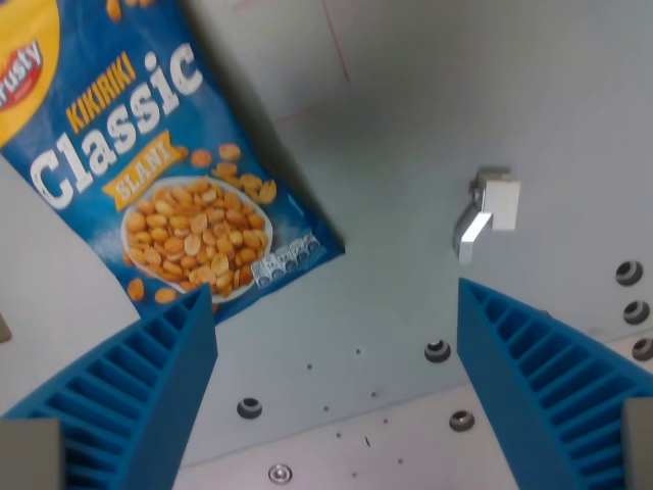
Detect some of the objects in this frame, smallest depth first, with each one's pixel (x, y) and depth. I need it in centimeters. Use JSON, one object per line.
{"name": "blue peanut snack bag", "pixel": [111, 110], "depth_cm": 33.3}
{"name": "small white metal bracket", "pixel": [495, 194], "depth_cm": 36.4}

